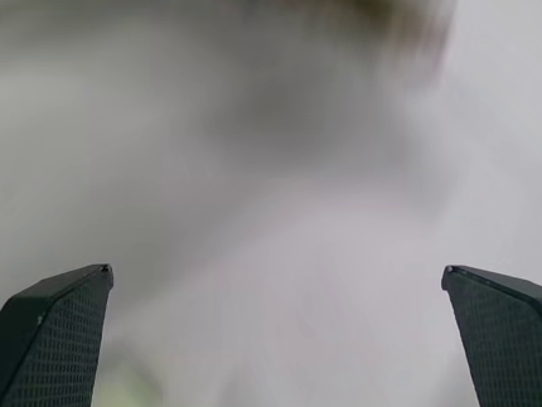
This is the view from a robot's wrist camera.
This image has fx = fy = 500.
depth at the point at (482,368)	0.089 m.
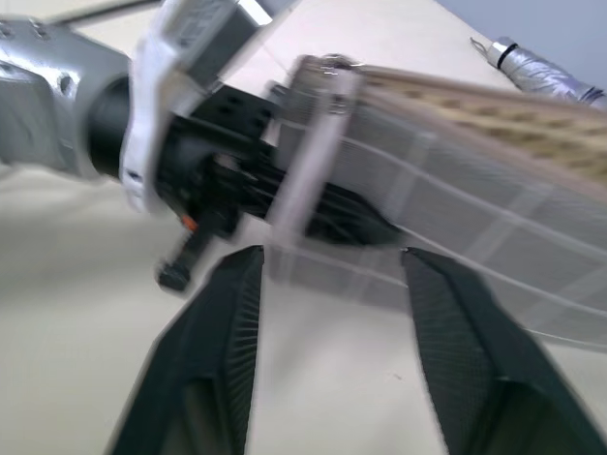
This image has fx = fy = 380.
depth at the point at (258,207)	0.169 m.
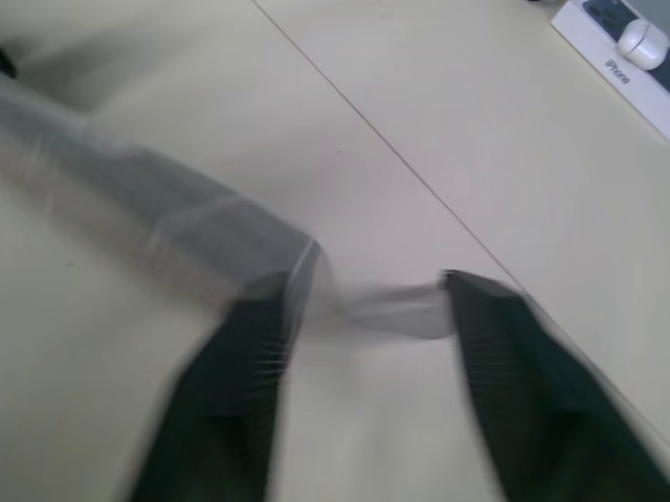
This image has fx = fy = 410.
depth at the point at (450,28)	0.383 m.
